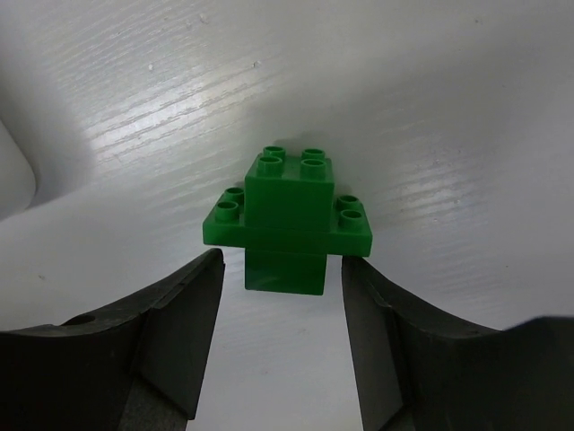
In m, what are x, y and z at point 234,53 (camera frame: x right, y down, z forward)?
(-0.023, -0.061, 0.135)

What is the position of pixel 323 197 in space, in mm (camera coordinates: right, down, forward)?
(9, -5, 117)

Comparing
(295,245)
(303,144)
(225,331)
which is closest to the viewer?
(295,245)

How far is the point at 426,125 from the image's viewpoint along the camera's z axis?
141 mm

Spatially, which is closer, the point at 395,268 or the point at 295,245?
the point at 295,245

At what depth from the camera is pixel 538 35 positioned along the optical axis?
0.127 meters

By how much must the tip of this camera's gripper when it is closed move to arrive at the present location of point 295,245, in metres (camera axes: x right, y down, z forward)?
(0.006, -0.008, -0.026)

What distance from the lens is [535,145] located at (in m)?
0.142

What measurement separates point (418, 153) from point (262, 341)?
0.414 feet

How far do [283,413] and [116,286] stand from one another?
12.5 centimetres

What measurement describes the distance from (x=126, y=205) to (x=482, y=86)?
16.0 centimetres

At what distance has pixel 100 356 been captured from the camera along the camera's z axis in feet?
0.185

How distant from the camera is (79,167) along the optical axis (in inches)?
6.17

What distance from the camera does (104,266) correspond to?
17.7 centimetres

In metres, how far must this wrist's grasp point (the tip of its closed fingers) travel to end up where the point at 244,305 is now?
0.049

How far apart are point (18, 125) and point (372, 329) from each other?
0.546ft

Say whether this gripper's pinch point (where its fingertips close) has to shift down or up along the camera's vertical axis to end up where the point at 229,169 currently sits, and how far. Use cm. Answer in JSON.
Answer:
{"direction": "up", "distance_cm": 3.8}

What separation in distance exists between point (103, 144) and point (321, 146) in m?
0.094

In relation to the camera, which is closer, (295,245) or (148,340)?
(148,340)

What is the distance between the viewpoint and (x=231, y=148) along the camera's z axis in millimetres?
150

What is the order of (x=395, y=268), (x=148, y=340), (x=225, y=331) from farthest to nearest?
(x=225, y=331)
(x=395, y=268)
(x=148, y=340)

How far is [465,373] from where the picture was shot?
0.049 metres

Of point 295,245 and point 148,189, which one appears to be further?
point 148,189

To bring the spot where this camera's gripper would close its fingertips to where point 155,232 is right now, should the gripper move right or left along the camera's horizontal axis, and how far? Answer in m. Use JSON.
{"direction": "left", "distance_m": 0.061}

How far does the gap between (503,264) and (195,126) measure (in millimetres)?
154

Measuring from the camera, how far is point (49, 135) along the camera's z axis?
5.96 inches

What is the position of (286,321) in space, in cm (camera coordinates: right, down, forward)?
(-0.4, 5.7, 18.5)
